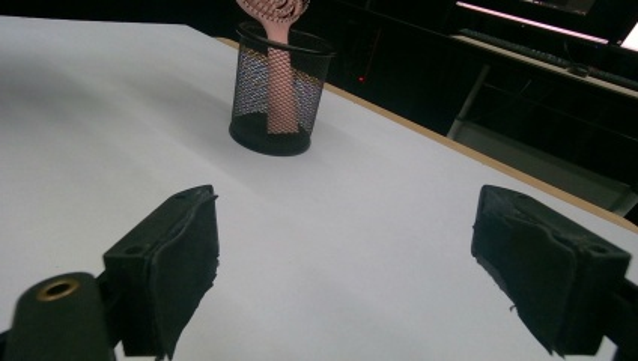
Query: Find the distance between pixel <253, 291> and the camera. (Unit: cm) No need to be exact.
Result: about 18cm
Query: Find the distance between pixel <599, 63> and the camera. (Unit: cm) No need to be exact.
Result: about 128cm
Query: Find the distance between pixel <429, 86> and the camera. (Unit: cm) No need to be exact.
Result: about 169cm
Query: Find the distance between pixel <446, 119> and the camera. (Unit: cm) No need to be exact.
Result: about 168cm
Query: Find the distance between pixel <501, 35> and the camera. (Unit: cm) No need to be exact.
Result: about 141cm
